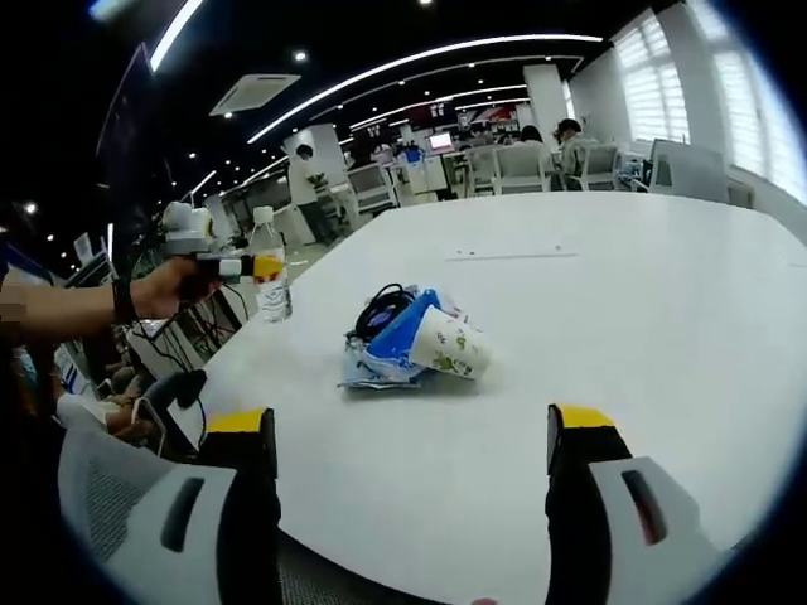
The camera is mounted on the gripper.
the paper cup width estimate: 55 mm
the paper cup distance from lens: 267 mm
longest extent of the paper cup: 82 mm
